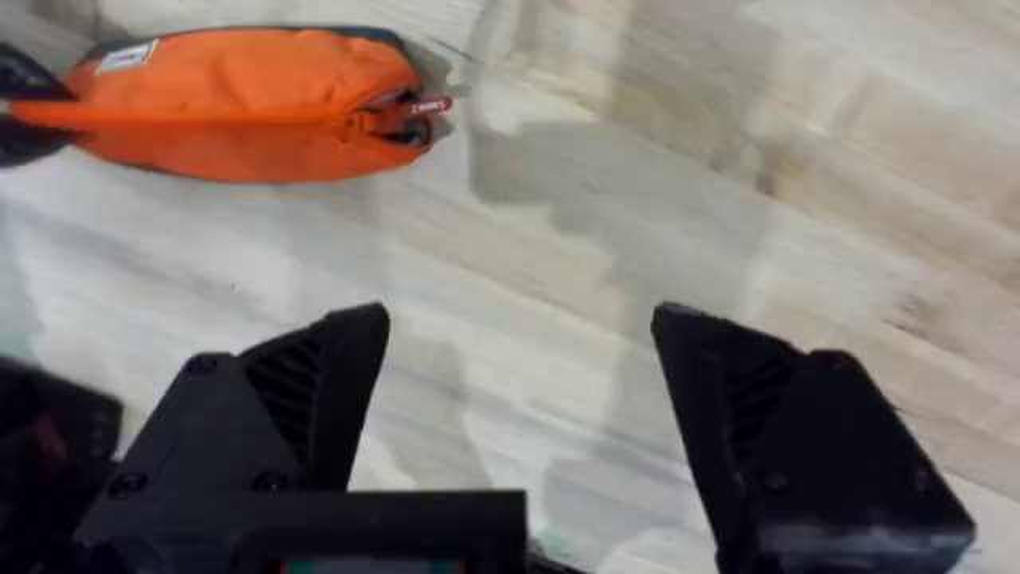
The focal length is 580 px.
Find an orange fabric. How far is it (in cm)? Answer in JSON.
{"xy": [231, 110], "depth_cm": 29.2}
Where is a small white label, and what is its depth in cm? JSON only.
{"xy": [133, 56], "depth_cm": 33.2}
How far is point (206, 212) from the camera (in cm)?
42.0
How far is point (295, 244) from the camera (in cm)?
42.5
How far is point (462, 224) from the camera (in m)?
0.408
